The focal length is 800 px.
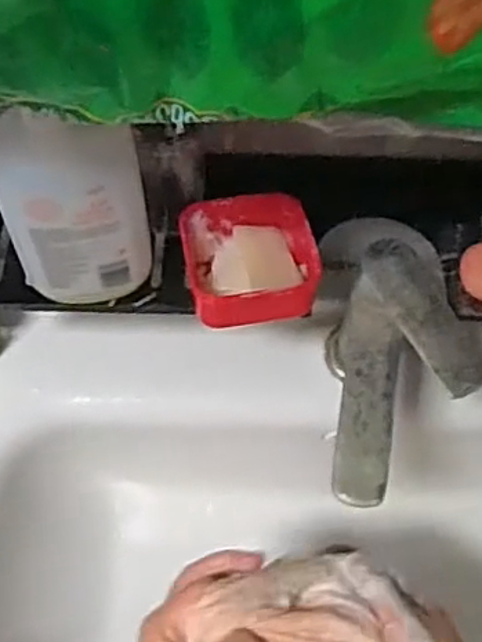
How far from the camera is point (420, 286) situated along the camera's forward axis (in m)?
0.54

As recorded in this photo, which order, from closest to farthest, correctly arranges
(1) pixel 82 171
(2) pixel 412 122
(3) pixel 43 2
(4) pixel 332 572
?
(3) pixel 43 2, (2) pixel 412 122, (1) pixel 82 171, (4) pixel 332 572

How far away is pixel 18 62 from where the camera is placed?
0.872 ft

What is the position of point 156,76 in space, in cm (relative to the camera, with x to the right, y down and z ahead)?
(-3.0, -8.8, 28.1)

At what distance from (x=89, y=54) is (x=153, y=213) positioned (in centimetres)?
29.2

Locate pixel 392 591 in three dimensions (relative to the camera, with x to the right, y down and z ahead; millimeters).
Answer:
(93, 165, 500)

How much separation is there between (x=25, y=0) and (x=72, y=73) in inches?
1.59

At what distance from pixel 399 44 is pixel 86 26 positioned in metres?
0.10

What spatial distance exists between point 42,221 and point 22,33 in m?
0.23

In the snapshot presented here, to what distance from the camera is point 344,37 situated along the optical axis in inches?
10.10

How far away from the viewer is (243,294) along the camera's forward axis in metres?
0.52

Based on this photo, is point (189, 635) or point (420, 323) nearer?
point (189, 635)

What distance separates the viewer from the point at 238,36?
10.21 inches

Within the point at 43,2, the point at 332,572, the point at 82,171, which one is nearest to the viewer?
the point at 43,2

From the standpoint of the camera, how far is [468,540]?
2.573 feet

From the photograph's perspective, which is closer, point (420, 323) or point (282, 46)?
point (282, 46)

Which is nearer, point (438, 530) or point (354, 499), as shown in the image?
point (354, 499)

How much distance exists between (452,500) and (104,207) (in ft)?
1.62

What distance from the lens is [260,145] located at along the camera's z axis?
0.64 meters

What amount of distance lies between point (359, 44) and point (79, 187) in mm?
236

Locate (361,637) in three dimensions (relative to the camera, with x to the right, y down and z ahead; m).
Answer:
(0.070, 0.182, 0.476)

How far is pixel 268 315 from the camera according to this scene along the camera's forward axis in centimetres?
52.5

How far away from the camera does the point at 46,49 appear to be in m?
0.26
